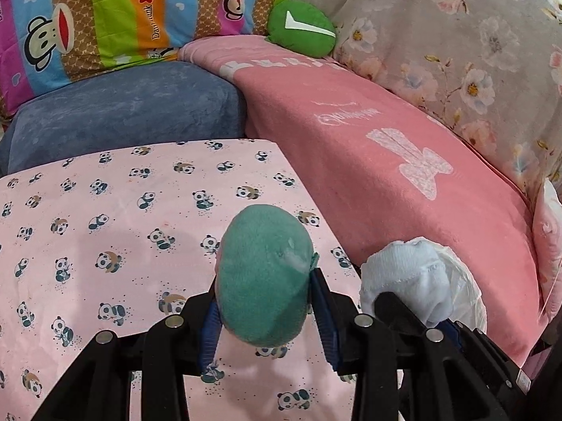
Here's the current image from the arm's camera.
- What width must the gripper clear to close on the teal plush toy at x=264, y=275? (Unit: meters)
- Probably around 0.041 meters.
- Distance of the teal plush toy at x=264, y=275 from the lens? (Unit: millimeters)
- It's 95 millimeters away.
